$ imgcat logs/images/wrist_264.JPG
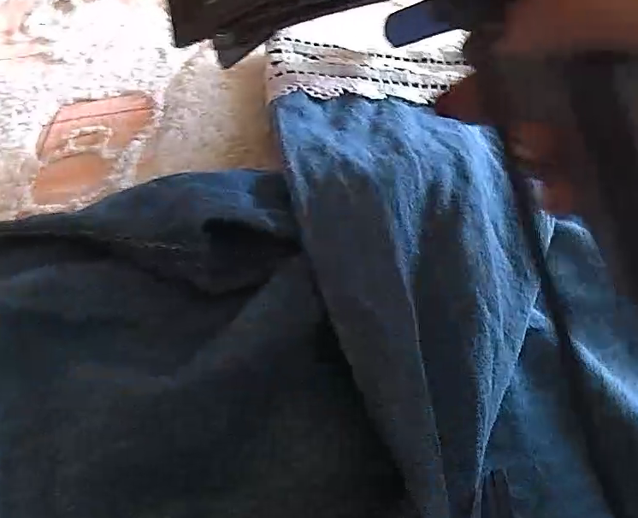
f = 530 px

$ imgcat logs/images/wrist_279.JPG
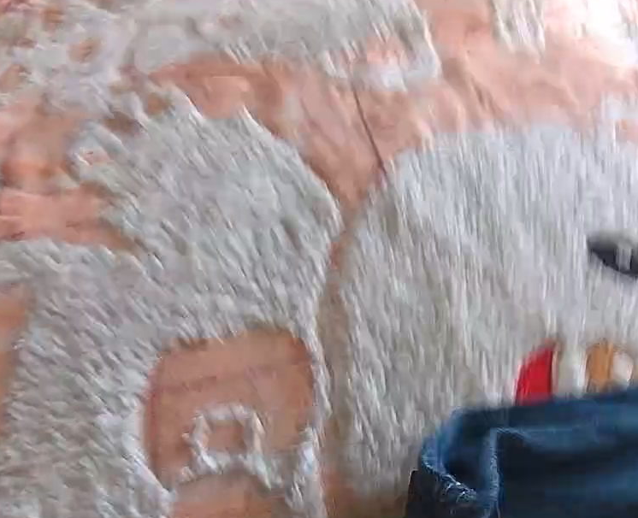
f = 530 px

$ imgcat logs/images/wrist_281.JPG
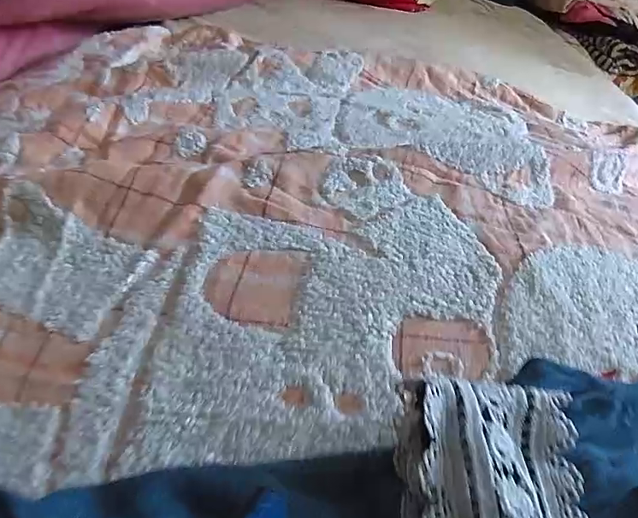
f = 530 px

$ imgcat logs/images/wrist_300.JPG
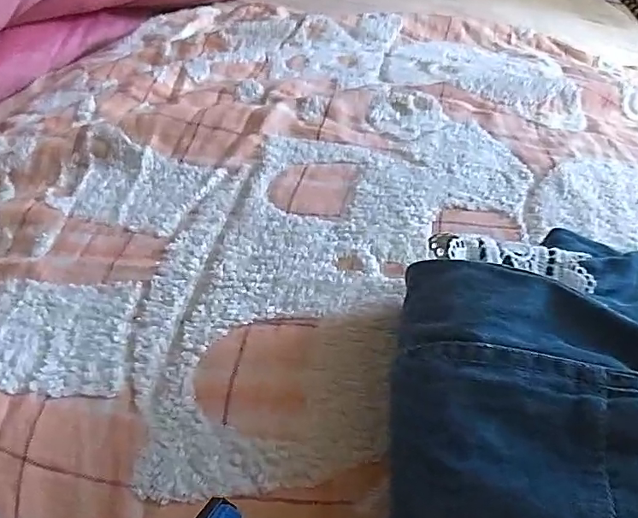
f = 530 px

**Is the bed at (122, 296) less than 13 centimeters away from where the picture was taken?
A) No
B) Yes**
A) No

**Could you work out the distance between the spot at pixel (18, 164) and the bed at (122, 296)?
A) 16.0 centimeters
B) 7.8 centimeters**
A) 16.0 centimeters

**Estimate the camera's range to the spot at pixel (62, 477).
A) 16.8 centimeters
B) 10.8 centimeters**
A) 16.8 centimeters

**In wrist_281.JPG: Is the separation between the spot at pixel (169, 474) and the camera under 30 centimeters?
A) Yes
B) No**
A) Yes

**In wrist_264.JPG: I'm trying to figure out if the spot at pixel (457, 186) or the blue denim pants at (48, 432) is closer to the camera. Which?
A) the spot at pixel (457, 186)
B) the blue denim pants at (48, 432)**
B) the blue denim pants at (48, 432)

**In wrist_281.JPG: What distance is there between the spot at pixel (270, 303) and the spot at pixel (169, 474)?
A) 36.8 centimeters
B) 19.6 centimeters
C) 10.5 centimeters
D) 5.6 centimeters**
C) 10.5 centimeters

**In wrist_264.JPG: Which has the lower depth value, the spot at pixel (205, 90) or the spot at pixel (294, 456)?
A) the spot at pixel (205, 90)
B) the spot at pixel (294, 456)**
B) the spot at pixel (294, 456)

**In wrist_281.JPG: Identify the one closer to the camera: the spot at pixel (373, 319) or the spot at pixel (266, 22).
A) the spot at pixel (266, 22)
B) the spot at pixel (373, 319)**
B) the spot at pixel (373, 319)

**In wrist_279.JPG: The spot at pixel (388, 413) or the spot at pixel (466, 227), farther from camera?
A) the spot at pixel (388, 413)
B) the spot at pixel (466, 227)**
B) the spot at pixel (466, 227)

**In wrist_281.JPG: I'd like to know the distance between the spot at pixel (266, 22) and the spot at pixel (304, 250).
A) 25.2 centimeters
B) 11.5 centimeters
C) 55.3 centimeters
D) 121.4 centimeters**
C) 55.3 centimeters

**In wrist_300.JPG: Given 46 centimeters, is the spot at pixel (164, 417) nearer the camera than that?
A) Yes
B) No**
A) Yes

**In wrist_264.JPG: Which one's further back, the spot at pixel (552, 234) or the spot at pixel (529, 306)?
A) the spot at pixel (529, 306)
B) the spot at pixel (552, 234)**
B) the spot at pixel (552, 234)

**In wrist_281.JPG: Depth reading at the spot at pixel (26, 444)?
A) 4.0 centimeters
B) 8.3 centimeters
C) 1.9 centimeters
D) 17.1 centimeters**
D) 17.1 centimeters

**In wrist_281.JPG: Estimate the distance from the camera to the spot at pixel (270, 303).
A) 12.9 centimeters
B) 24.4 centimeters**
B) 24.4 centimeters

